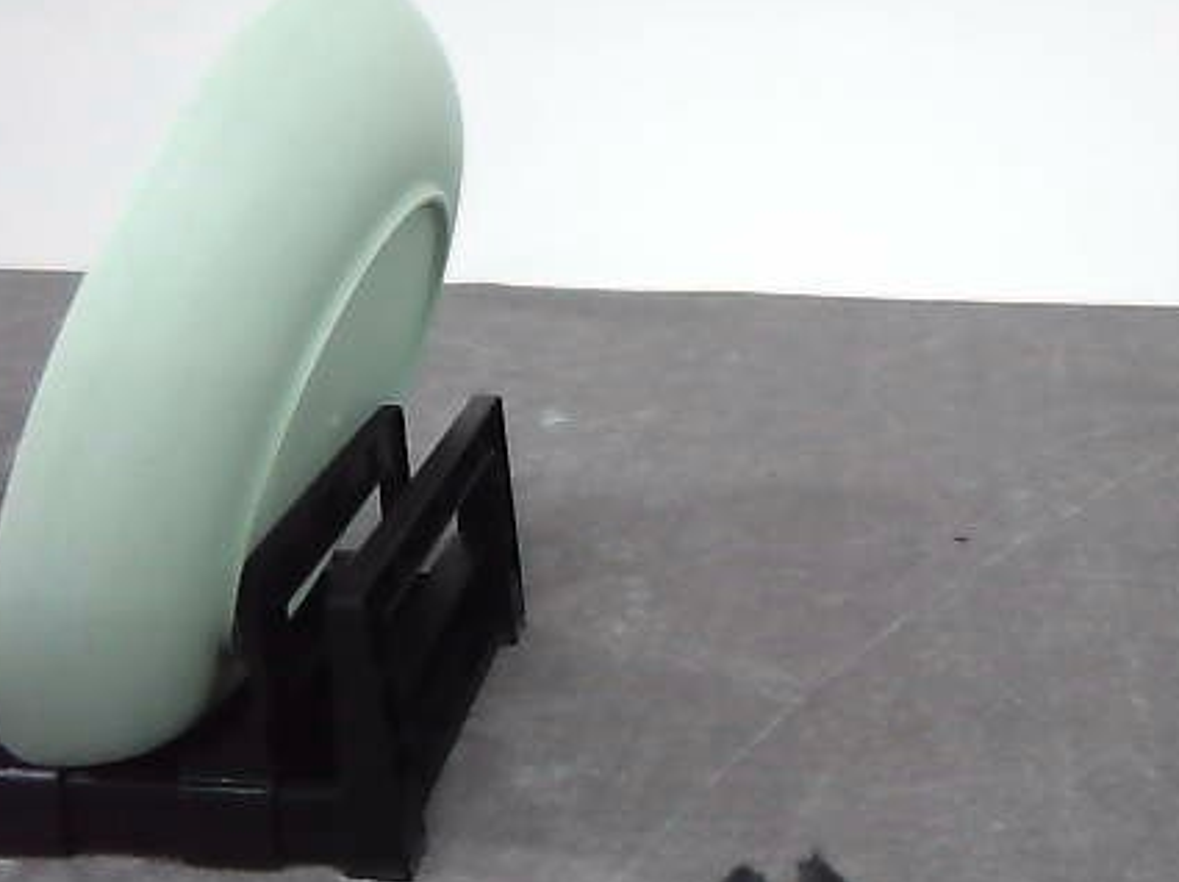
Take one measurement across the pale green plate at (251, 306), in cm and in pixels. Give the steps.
Physical size ≈ 17.5 cm
Edges: (3, 742), (426, 26)
Apparent size = sqrt((426 - 3)^2 + (742 - 26)^2) = 832 px
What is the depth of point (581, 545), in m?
0.449
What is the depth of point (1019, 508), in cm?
48.1
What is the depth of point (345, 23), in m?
0.247
